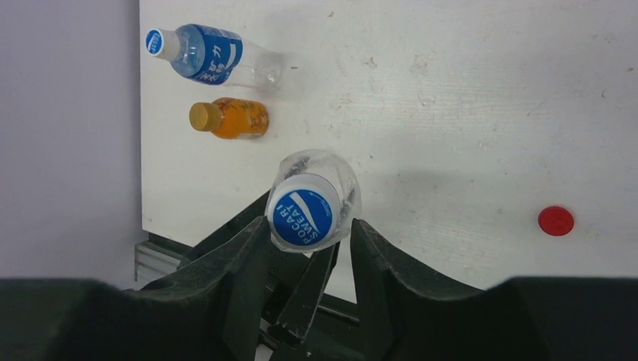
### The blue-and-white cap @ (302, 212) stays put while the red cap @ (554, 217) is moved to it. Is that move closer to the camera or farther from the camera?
closer

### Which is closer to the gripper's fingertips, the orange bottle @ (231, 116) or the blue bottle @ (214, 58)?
blue bottle

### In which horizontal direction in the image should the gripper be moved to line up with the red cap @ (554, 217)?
right

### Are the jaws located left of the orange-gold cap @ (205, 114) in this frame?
No

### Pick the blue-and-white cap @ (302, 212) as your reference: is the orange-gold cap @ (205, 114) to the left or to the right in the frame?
left

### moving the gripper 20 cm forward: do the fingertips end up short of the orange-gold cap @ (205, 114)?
Yes

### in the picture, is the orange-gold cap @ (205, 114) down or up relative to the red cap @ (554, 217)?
up

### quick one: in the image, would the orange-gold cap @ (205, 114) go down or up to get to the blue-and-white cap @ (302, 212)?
down

